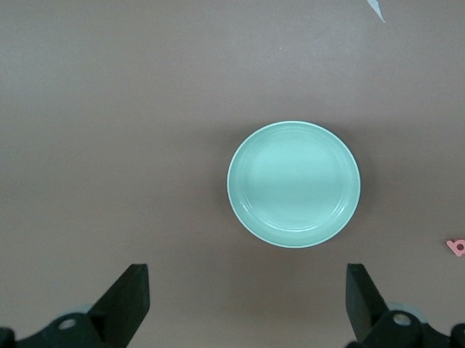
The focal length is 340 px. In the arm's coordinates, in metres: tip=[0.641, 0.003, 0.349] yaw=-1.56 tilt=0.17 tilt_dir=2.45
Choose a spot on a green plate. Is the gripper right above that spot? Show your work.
Green plate: pixel (295, 183)
Where the gripper would land: (287, 135)
Gap right in the picture ≈ 0.010 m
Gap up in the picture ≈ -0.075 m
Picture right, in the arm's axes = (cos(yaw), sin(yaw)) = (cos(-1.56), sin(-1.56)) = (0.011, -1.000)
Picture up, in the arm's axes = (-sin(yaw), cos(yaw)) = (1.000, 0.011)
Move = gap right * picture right + gap up * picture up = 0.010 * (0.011, -1.000) + (-0.075) * (1.000, 0.011) = (-0.075, -0.011) m
New position = tip + move = (0.641, 0.003) + (-0.075, -0.011) = (0.566, -0.008) m
Distance to move = sqrt((-0.075)^2 + (-0.011)^2) = 0.076 m
Lined up (within 0.02 m)? 0.076 >= 0.02, so no
